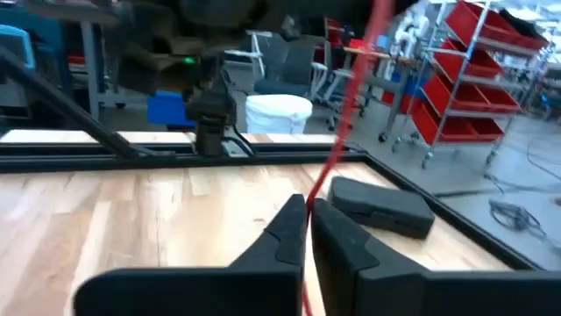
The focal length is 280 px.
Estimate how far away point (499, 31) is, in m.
2.458
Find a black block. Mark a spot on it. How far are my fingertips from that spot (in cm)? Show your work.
Where the fingertips would meet: pixel (309, 207), depth: about 10.9 cm
Black block: pixel (387, 209), depth: about 42.4 cm
Forward = object depth - fingertip depth = 42.4 - 10.9 = 31.5 cm
Right of the fingertips: about 14.7 cm
Down from the fingertips: about 5.6 cm
Total distance = sqrt(forward^2 + right^2 + down^2) = sqrt(31.5^2 + 14.7^2 + 5.6^2) = 35.2 cm
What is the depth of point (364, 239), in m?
0.071
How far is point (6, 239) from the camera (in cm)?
31.0
